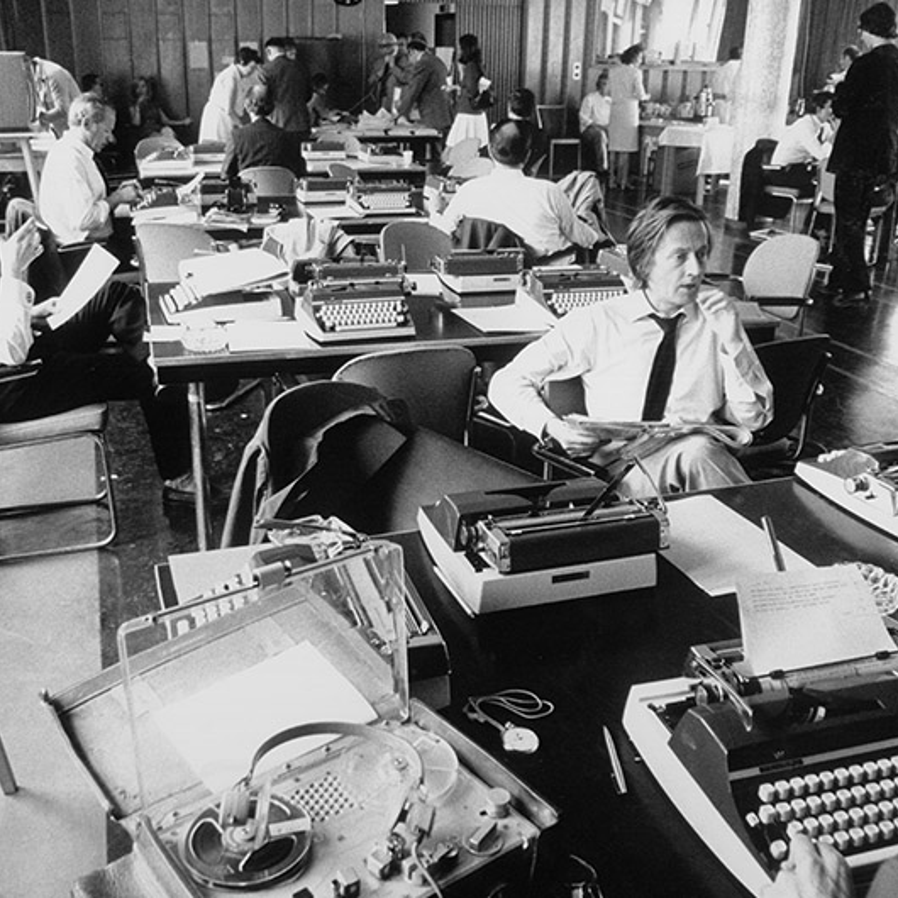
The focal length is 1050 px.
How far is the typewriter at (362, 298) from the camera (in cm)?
344.7
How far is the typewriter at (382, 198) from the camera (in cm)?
559.0
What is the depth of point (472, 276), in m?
3.992
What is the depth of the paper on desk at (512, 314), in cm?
370.3
